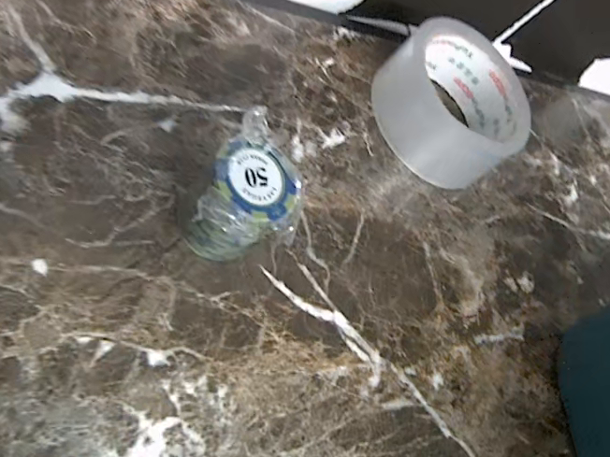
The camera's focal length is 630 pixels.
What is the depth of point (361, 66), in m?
0.429
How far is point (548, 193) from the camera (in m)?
0.476
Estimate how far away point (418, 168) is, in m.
0.406
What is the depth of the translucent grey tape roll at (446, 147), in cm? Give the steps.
Actual span ≈ 9.2 cm
Opposite edges: (402, 43), (494, 166)
Span in pixels = √((494 − 402)² + (166 − 43)²) = 154 px
Distance from the camera = focal length × actual span / span in pixels = 630 × 9.2 / 154 = 37.6 cm
